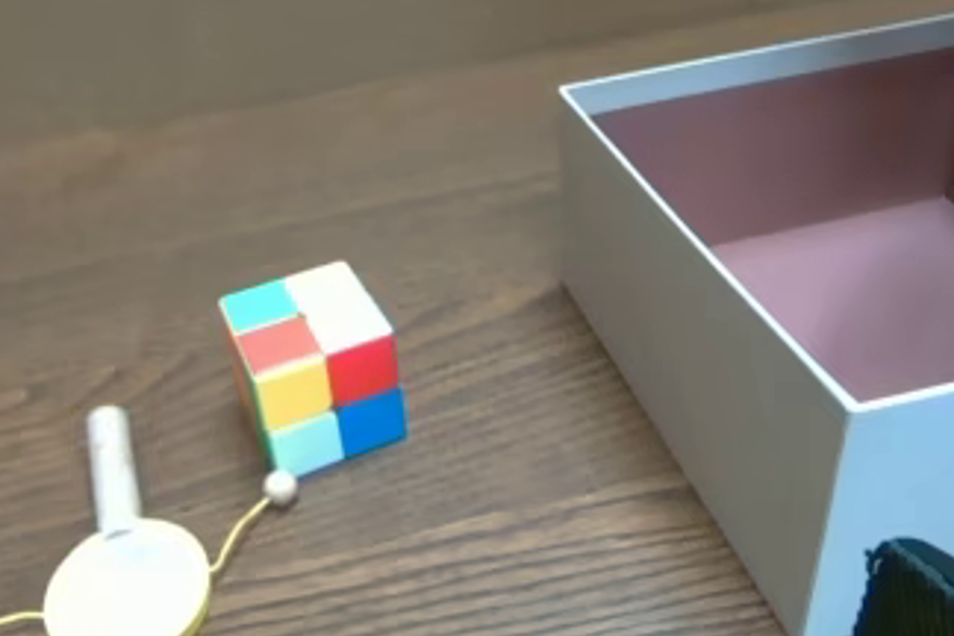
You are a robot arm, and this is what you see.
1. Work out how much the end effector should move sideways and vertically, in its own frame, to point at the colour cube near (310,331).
Move 3.0 centimeters to the left and 10.0 centimeters down.
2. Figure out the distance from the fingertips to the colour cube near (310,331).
The gap is 23.1 centimeters.
